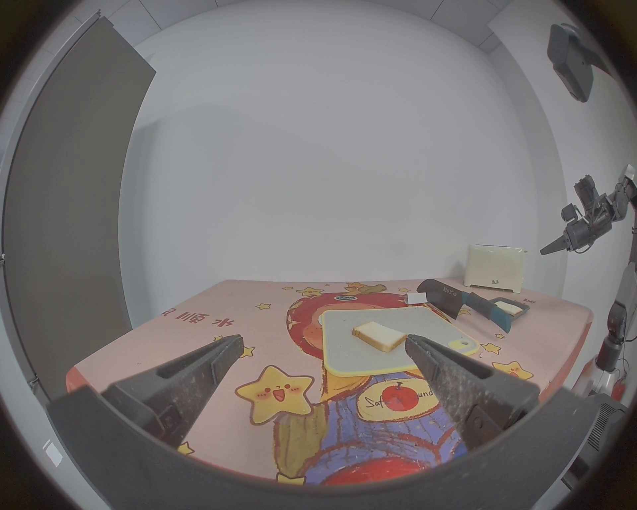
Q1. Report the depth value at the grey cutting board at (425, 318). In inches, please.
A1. Maybe 12.6 inches.

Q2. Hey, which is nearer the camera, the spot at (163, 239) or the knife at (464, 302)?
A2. It looks like the knife at (464, 302) is nearer.

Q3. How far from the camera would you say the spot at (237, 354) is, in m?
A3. It's 0.091 meters away.

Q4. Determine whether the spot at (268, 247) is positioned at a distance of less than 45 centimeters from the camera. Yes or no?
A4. No.

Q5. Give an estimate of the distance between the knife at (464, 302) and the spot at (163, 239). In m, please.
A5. Around 1.045 meters.

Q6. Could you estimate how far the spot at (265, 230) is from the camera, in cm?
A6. 62.6 centimeters.

